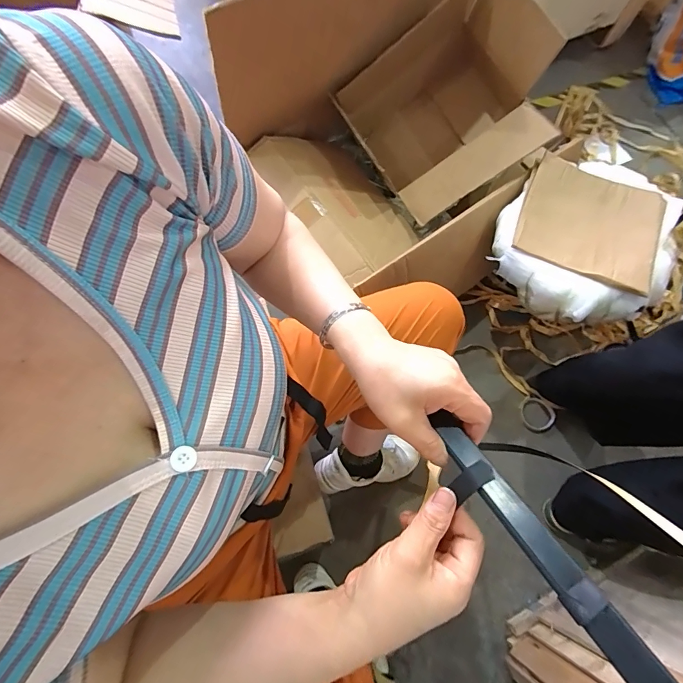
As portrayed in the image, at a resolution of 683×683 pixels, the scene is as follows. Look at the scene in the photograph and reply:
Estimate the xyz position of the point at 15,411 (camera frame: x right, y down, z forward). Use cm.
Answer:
(-15.2, 3.3, 17.6)

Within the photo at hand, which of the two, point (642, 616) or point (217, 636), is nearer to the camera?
point (217, 636)

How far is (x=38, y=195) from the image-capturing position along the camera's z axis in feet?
0.544

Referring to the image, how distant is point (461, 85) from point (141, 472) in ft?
3.598

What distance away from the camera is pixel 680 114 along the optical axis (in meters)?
1.371

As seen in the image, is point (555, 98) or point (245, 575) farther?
point (555, 98)

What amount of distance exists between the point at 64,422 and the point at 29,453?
19 mm

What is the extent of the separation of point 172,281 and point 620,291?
79.9 centimetres

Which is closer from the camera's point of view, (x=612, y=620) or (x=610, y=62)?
(x=612, y=620)

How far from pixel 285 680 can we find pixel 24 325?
26.7 centimetres

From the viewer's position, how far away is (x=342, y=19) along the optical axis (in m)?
0.777

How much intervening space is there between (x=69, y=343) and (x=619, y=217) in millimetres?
964

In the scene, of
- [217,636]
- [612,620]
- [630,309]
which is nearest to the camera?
[612,620]

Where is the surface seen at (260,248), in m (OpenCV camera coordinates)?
(-0.073, -0.083, 0.338)

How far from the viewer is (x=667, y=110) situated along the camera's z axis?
138.0 cm

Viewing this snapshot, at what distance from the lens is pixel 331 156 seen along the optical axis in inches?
37.14

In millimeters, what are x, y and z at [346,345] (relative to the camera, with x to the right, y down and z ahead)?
(4, 3, 301)

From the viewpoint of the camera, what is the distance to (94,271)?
18.5cm

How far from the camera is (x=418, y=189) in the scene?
0.880 metres

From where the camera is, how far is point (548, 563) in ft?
0.748

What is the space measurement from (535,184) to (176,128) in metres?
0.815

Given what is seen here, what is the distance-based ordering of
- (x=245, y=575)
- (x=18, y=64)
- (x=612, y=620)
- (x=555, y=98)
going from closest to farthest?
(x=18, y=64)
(x=612, y=620)
(x=245, y=575)
(x=555, y=98)

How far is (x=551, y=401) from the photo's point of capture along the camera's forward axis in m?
0.920
